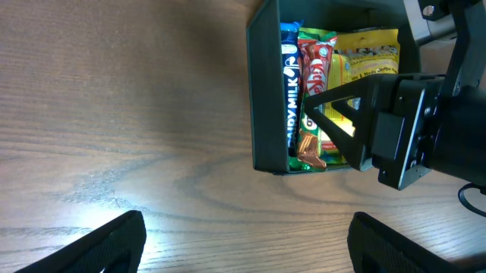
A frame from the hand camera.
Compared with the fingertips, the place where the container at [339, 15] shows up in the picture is higher.
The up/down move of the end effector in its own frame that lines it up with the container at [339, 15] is 0.074m up.
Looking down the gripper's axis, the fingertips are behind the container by 0.250m.
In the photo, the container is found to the right of the gripper.
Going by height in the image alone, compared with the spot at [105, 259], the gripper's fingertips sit higher.
